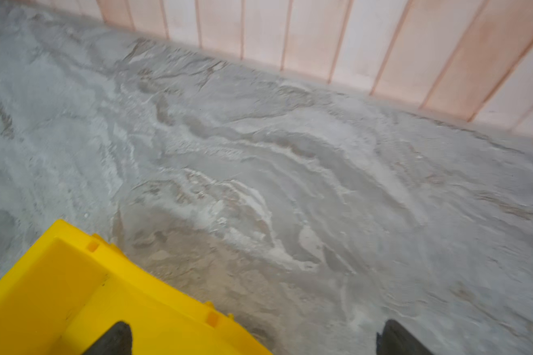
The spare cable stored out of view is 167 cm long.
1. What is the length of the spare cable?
167 cm
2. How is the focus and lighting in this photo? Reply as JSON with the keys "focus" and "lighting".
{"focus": "somewhat soft", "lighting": "soft and diffuse"}
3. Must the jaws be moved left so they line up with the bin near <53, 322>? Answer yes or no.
yes
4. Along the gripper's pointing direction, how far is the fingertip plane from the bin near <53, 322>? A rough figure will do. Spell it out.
seven centimetres
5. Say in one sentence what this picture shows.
A yellow plastic container sits on a grey marbled surface in front of a pale pinkish panelled backdrop, with two dark gripper tips at the bottom edge.
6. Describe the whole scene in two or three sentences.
A grey surface with a swirling marble pattern fills most of the view, and pale pinkish panels with darker vertical lines run along the top. Part of a bright yellow plastic container is in the lower left corner. Two dark, blurry gripper tips poke in from the bottom edge, and the rest of the surface is empty.
